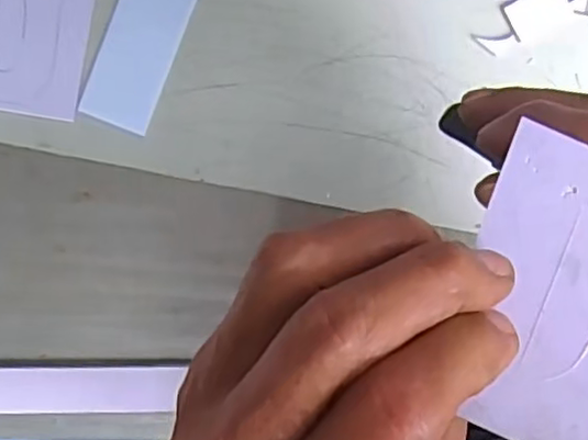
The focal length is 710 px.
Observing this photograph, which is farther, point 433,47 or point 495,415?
point 433,47

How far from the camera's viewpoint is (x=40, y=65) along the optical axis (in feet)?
1.33

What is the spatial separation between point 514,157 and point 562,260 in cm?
3.1

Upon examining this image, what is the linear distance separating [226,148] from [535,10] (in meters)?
0.20

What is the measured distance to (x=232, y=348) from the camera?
175mm

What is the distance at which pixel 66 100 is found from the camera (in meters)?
0.41

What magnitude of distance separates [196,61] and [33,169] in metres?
0.11

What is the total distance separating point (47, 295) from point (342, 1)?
24.1 cm

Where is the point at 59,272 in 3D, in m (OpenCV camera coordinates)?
(-0.133, 0.029, 0.435)

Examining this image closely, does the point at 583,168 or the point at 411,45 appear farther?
the point at 411,45

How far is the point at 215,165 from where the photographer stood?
0.41 meters

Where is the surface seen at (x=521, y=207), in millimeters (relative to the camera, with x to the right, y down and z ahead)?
(62, -3, 190)

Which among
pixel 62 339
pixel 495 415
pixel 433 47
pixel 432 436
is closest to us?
pixel 432 436

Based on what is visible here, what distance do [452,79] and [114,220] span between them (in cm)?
21.0

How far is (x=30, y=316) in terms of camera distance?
0.45 meters

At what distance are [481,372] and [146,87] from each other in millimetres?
298

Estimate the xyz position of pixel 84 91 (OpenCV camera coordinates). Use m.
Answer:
(-0.116, -0.072, 0.410)

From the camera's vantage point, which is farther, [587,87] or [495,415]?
[587,87]

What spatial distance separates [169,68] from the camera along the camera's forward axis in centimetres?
40.7

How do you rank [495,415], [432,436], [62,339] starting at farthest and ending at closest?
1. [62,339]
2. [495,415]
3. [432,436]

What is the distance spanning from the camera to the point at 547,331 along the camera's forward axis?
0.18 metres

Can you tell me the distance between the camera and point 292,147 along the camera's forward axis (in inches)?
16.16

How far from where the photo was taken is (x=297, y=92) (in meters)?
0.40
